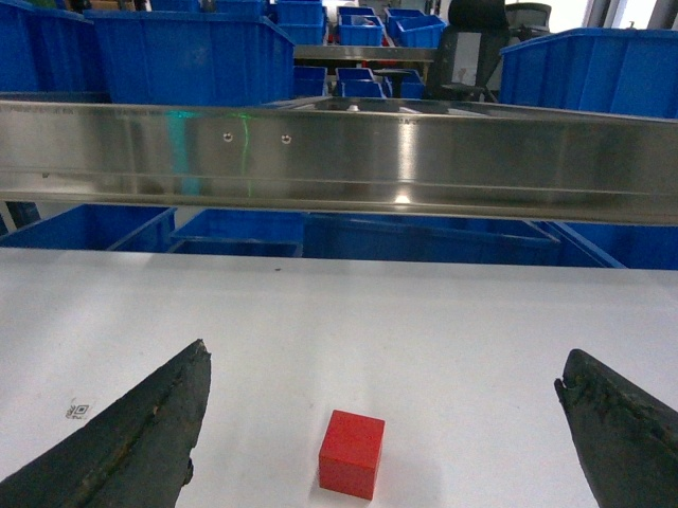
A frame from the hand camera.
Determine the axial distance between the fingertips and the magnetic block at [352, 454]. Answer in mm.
Around 81 mm forward.
